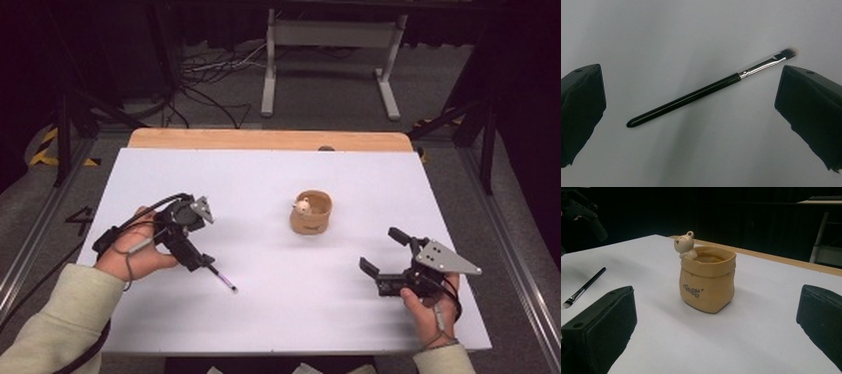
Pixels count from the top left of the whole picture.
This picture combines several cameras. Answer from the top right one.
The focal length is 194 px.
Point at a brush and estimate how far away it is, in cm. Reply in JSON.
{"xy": [710, 90], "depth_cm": 16.5}
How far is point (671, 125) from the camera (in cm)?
16.8
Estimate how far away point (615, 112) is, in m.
0.17
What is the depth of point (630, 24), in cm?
17.4
